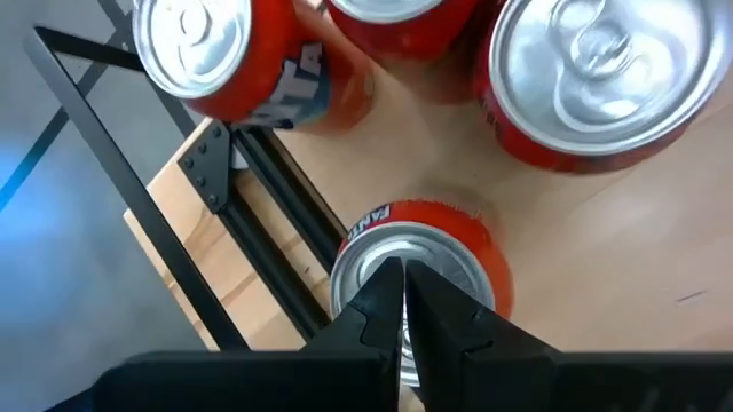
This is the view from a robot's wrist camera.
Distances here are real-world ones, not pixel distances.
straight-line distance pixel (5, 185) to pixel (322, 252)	232.3 centimetres
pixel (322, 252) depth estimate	29.2 centimetres
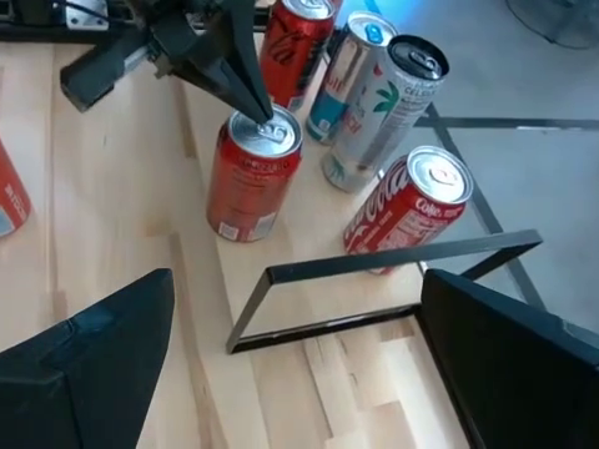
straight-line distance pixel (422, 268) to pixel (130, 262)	28.7 centimetres
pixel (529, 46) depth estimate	258.7 centimetres
